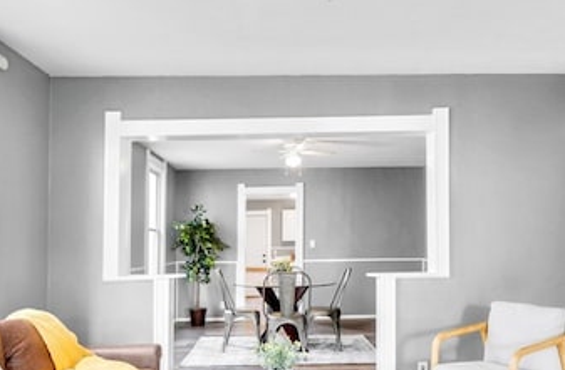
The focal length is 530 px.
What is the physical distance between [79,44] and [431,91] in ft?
8.40

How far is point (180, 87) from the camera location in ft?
14.0

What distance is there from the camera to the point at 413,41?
11.7ft

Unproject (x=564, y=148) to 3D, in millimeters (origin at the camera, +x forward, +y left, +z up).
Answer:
(4122, -2179, 272)

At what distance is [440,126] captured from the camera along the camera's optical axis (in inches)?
163

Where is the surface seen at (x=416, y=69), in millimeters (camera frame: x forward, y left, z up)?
(4106, -1012, 852)

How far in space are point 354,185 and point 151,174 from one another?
10.8 feet

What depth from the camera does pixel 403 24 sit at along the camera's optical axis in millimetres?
3303

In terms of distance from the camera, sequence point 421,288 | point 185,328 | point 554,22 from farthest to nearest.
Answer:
1. point 185,328
2. point 421,288
3. point 554,22

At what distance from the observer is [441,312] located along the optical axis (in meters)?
3.98

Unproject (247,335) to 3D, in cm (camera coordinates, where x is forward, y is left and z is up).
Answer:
(678, 46, -199)

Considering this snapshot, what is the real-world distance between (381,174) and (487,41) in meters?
5.17

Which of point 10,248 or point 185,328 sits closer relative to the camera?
point 10,248

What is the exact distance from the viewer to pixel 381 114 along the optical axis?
4196 millimetres

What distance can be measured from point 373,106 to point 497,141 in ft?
3.28

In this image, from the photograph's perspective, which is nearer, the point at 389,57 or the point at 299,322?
the point at 389,57

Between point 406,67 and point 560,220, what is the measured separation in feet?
5.49

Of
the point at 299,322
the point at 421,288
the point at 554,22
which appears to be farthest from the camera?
the point at 299,322

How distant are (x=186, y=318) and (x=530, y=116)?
583 centimetres

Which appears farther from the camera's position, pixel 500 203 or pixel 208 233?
pixel 208 233

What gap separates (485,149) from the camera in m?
4.14

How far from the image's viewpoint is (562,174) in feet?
13.5

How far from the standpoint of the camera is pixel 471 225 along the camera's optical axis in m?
4.07
